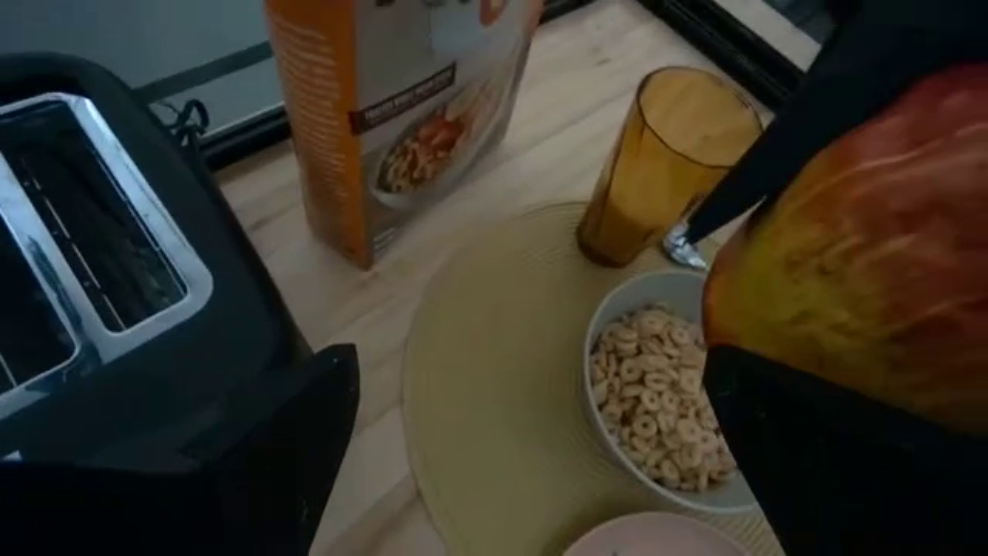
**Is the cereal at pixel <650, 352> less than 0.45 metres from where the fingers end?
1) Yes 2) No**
1

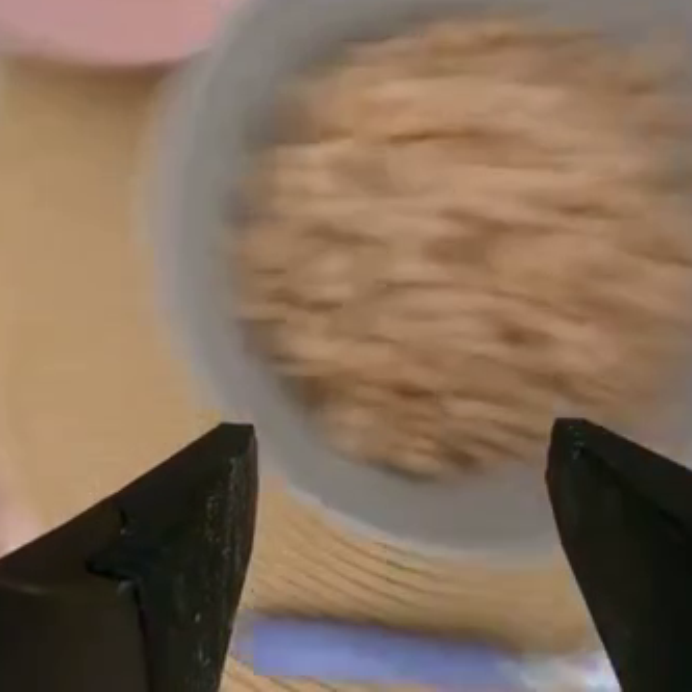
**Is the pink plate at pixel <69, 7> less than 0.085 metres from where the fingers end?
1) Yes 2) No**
2

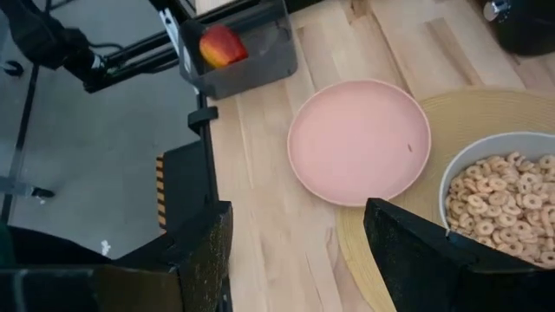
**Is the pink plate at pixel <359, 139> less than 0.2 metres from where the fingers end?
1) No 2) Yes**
1

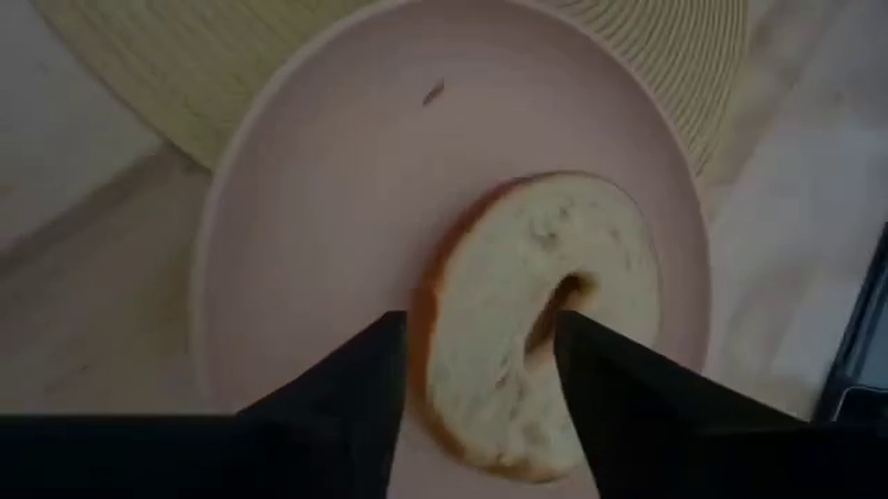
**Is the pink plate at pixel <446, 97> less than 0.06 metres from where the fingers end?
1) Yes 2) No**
2

